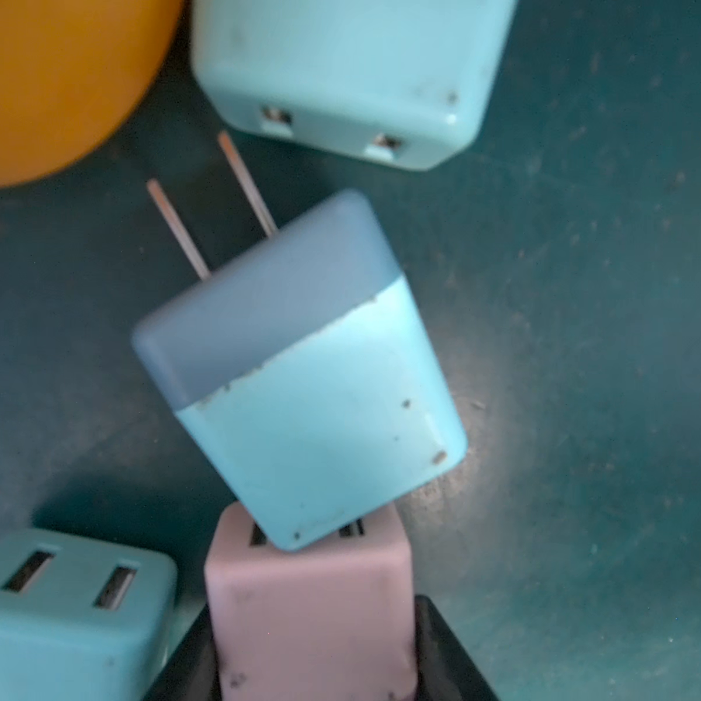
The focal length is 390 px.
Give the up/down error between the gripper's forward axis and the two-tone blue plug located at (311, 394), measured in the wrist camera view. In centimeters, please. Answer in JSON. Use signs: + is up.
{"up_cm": 5.8}

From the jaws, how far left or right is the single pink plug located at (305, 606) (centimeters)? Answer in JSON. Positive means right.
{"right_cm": -0.3}

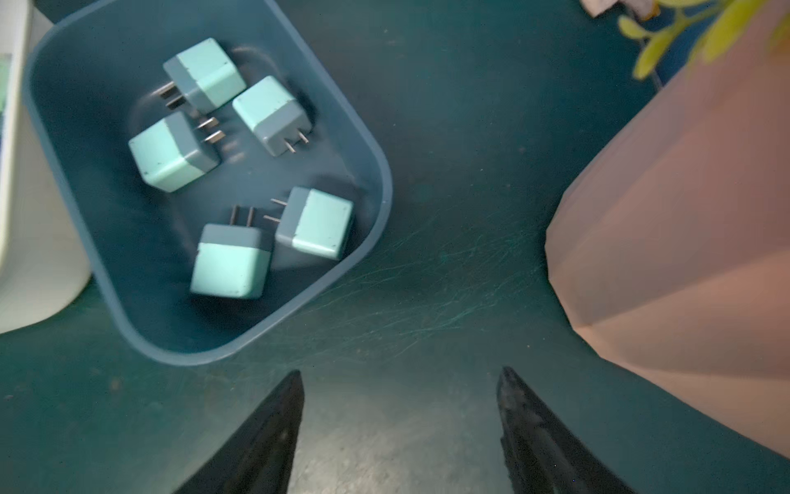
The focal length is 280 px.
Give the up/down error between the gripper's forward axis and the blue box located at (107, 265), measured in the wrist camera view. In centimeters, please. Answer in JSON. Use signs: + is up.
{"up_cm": 0.5}

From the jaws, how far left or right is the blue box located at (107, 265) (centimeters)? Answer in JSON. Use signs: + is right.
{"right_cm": -16.5}

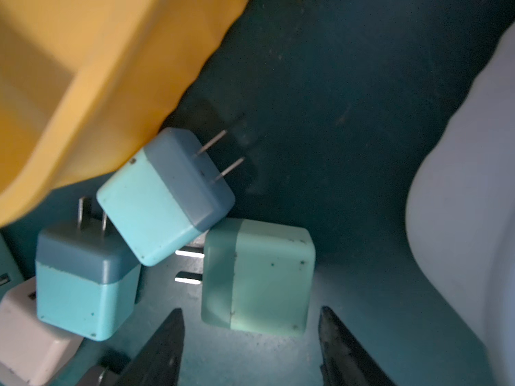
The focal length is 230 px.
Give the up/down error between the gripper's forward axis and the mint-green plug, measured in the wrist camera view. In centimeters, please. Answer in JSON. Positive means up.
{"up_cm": 1.8}

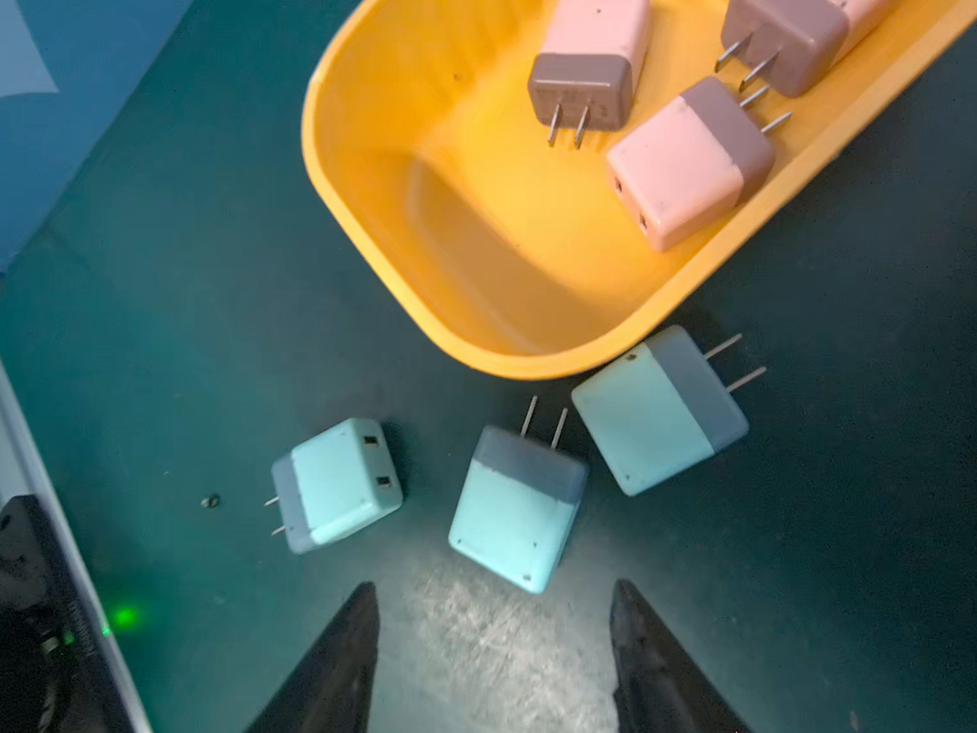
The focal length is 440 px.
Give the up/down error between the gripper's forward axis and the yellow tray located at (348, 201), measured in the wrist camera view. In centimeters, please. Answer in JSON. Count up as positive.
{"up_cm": 6.8}

